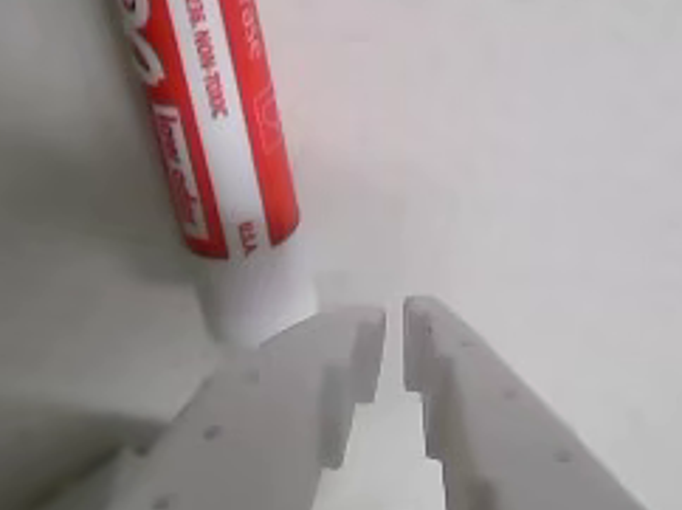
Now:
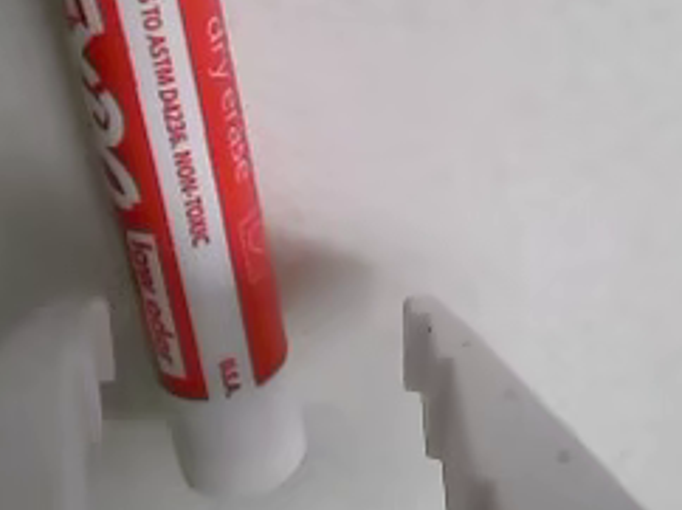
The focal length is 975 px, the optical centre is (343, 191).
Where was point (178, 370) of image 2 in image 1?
[201, 231]
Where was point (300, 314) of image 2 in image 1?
[308, 198]
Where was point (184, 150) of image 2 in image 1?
[203, 30]
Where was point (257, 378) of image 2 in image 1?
[273, 240]
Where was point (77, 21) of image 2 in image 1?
out of view
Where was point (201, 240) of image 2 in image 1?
[220, 113]
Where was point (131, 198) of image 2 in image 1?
[156, 75]
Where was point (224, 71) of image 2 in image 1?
out of view
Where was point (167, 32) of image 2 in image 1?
out of view
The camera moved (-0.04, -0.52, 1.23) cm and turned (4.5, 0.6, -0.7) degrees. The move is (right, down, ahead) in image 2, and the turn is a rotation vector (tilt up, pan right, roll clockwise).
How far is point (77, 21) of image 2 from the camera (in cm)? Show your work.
Same point in image 1: out of view, so can't triangulate
Depth by eye ≈ 11.0 cm
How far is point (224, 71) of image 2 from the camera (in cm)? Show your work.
Same point in image 1: out of view, so can't triangulate
Depth by eye ≈ 11.6 cm
